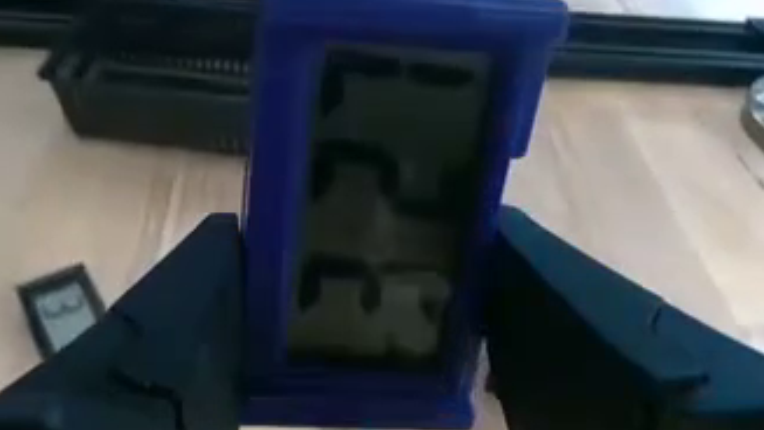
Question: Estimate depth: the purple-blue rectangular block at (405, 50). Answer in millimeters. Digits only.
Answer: 83

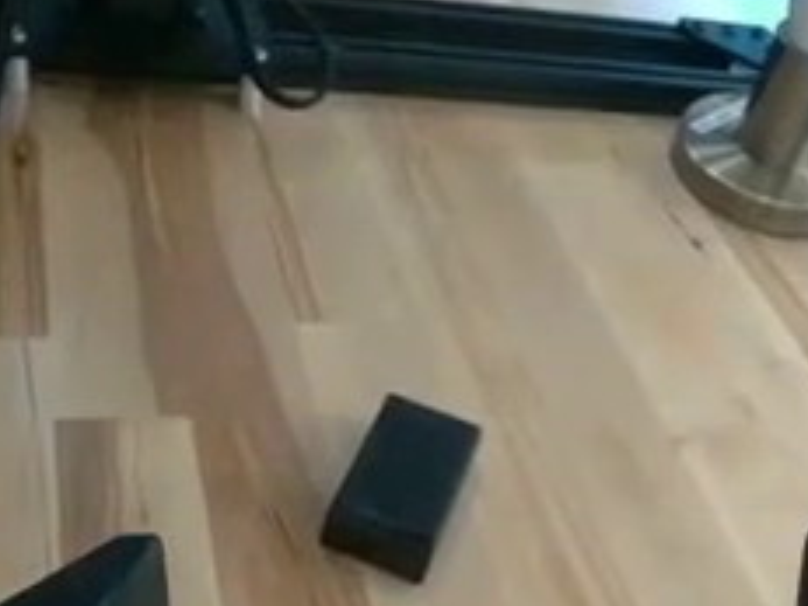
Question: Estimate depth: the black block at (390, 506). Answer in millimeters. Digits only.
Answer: 353

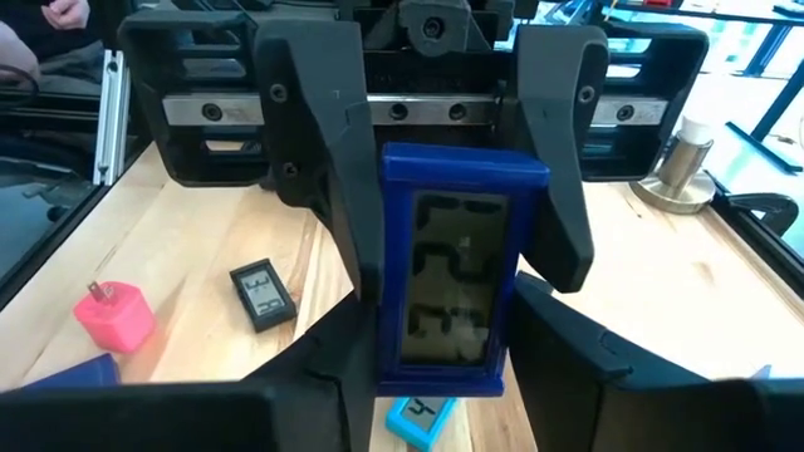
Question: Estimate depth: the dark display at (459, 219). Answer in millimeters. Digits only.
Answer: 86

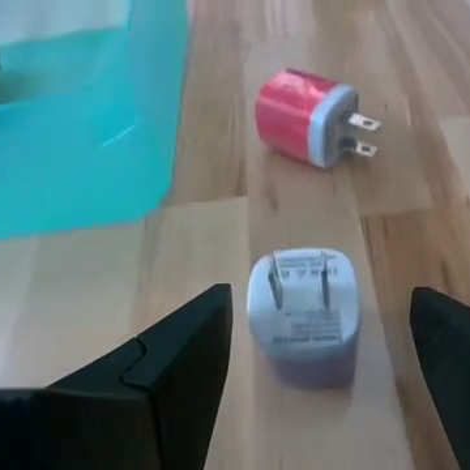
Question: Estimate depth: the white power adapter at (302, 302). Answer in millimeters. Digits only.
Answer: 114

